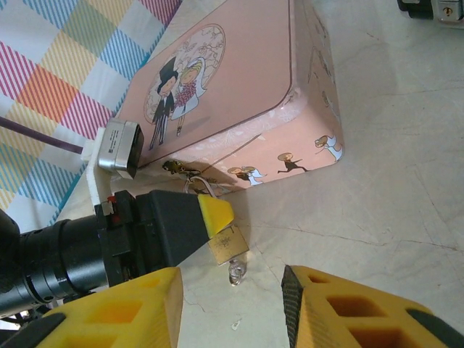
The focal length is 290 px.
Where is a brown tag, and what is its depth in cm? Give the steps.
Pixel: (228, 244)
Edge pixels: (212, 252), (243, 236)
Size in the image = sqrt((243 - 212)**2 + (252 - 236)**2) = 35 px
Real size ~ 3.0 cm
Distance = focal length * real size / size in the image = 290 * 3.0 / 35 = 24.9 cm
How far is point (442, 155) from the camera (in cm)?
18.4
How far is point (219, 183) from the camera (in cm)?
27.4
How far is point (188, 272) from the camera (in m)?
0.286
